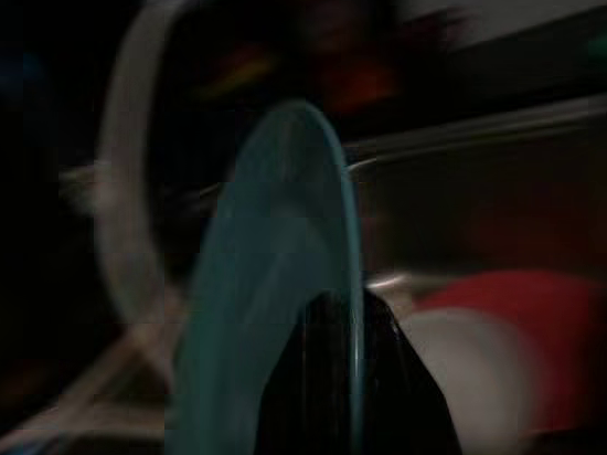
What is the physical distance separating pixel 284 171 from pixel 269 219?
2.2 centimetres

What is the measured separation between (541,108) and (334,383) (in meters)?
0.42

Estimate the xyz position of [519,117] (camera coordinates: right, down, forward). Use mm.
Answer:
(200, -102, 415)

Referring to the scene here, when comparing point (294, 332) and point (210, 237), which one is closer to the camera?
point (294, 332)

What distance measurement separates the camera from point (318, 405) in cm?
7.1

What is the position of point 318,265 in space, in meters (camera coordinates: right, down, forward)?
(0.005, 0.012, 0.140)

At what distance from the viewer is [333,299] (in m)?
0.09

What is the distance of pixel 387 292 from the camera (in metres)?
0.57

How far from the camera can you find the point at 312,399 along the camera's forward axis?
0.237ft

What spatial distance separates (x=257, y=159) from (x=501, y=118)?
31.7 centimetres

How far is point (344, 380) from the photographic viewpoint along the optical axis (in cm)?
7.5

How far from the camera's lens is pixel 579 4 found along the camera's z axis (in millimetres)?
542

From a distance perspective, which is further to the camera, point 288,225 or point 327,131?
point 288,225

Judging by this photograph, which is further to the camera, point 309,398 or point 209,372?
point 209,372

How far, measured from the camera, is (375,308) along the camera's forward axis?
0.09 meters

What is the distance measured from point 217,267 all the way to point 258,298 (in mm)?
43

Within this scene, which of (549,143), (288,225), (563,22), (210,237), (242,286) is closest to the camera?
(288,225)

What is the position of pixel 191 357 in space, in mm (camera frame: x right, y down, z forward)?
(-54, 62, 215)

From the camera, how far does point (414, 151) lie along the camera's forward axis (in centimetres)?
48.0

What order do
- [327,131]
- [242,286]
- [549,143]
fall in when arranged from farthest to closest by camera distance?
[549,143] → [242,286] → [327,131]

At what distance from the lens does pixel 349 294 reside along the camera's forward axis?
0.08 metres

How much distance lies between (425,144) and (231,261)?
1.051 feet
